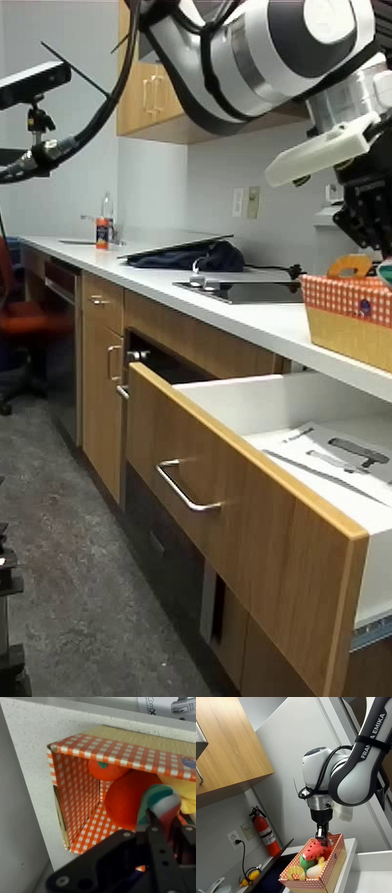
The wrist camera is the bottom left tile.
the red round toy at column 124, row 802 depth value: 226 mm
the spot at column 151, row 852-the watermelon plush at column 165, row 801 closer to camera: the spot at column 151, row 852
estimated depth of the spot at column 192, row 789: 199 mm
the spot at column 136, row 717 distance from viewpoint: 247 mm
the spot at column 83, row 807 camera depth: 291 mm
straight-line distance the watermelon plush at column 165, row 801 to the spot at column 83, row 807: 164 mm
